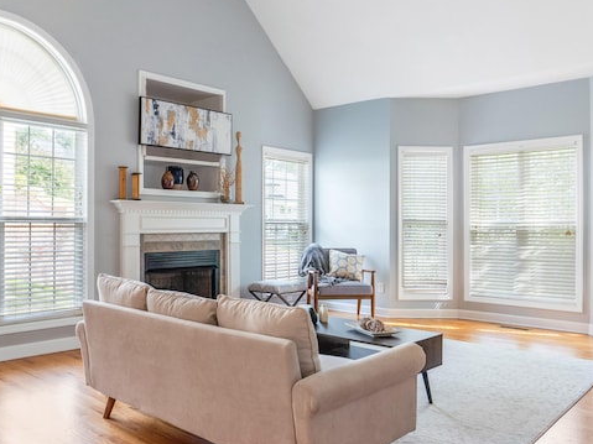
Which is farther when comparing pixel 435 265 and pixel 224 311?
pixel 435 265

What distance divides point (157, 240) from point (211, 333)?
3262 mm

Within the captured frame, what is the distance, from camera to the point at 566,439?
304 centimetres

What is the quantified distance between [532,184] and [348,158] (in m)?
2.30

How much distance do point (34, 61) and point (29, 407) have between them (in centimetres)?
304

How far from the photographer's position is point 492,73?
237 inches

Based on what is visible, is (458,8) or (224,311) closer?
(224,311)

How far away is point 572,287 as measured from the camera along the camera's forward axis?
6.09 m

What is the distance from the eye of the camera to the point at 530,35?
5411 millimetres

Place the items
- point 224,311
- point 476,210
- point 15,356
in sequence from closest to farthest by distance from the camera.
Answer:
point 224,311 → point 15,356 → point 476,210

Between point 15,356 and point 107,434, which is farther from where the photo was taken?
point 15,356

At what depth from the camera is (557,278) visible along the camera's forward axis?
620cm

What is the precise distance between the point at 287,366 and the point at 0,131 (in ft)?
11.9

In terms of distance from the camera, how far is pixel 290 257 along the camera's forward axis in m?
7.25

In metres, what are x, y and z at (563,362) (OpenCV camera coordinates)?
(2.30, 1.22, 4.66)

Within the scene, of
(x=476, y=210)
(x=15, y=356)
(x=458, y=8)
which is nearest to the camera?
(x=15, y=356)

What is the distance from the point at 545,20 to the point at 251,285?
4.20 m

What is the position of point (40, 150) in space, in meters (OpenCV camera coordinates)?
(-2.34, -0.65, 4.58)

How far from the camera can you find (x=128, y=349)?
2.79m

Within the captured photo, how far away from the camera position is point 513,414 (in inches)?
134

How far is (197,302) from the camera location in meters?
2.62

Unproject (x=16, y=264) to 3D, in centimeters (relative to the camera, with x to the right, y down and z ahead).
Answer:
(-247, 37, 442)

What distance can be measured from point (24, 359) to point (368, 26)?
196 inches
